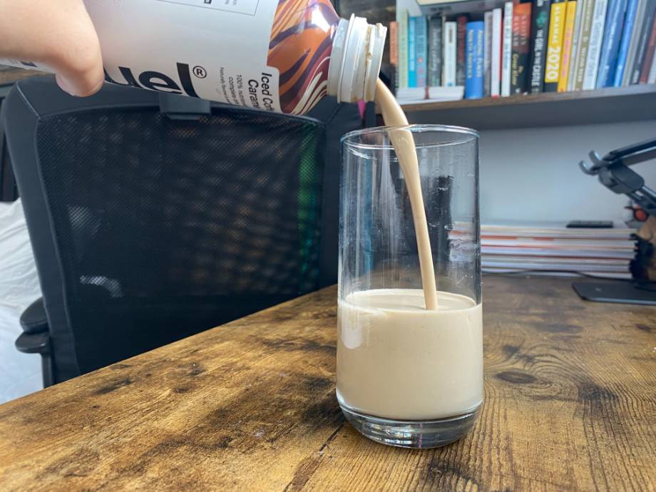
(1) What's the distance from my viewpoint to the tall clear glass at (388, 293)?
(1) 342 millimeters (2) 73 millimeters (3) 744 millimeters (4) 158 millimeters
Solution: (1)
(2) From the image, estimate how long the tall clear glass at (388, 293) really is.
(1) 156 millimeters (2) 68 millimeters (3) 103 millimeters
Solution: (1)
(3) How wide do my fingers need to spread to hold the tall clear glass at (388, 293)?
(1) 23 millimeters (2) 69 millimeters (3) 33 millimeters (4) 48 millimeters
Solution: (2)
